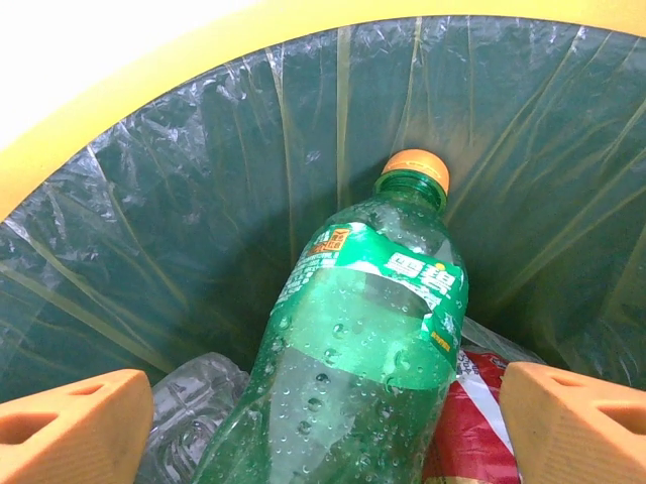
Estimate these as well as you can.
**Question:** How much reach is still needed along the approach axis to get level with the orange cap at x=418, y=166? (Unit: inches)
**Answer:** 3.6

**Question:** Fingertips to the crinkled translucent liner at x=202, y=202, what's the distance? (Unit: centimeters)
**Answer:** 11.1

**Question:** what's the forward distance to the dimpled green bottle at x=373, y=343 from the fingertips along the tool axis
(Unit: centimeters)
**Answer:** 1.4

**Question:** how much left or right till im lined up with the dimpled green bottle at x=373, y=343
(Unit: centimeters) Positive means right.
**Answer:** +1.4

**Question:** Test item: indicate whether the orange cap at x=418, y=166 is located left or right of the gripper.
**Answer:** right

